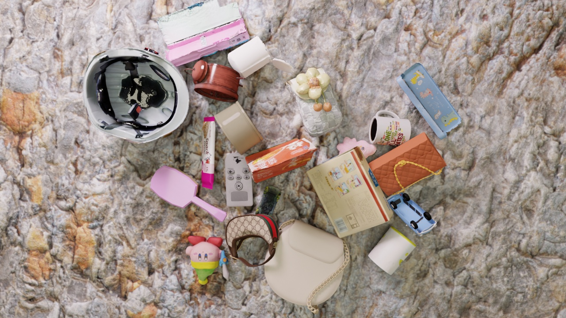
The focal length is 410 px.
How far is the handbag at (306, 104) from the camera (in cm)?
107.0
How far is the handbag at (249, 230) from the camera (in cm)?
109.1
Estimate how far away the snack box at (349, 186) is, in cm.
108.1
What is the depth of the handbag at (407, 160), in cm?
107.2
